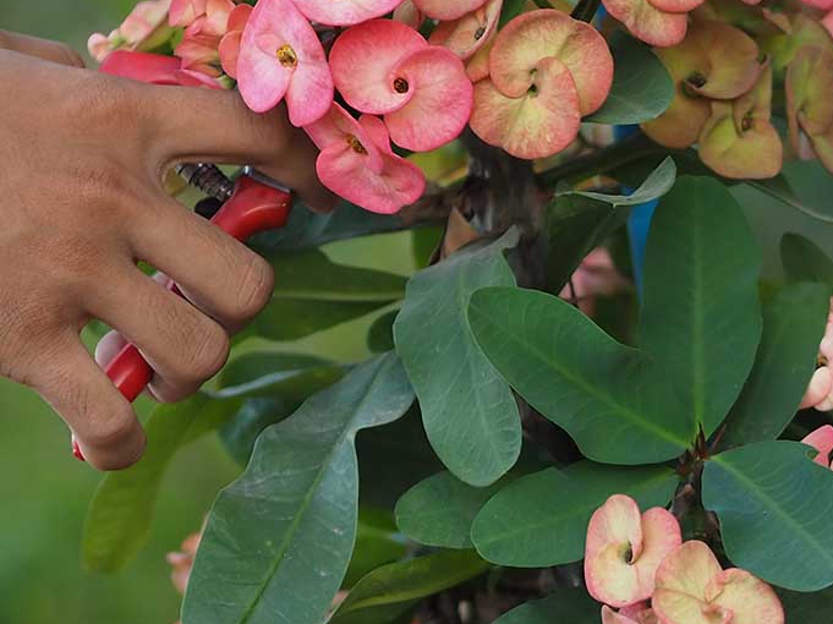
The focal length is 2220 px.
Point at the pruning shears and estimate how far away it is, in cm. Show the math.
Position in the image: (234, 220)
Opposite edges: (75, 455), (257, 170)
Span in pixels = √((257 - 75)² + (455 - 170)²) = 338 px
Actual span ≈ 13.5 cm
Depth = focal length · actual span / span in pixels = 2220 · 13.5 / 338 = 88.7 cm
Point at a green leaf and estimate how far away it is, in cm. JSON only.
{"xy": [286, 526], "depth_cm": 84.0}
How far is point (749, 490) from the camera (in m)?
0.806
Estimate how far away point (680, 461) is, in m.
0.856
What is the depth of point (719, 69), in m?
0.904
